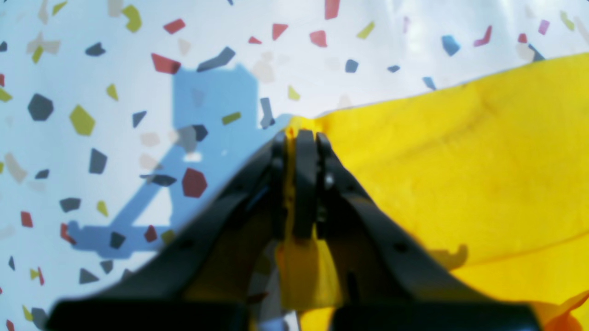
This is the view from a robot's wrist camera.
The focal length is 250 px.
The distance from the camera to the yellow cloth at (460,161) is 114 mm.
The vector from the surface at (505,86) to the yellow cloth at (460,161) has a length of 43 mm.
As far as I can tell, the surface at (478,78) is 118 mm from the camera.
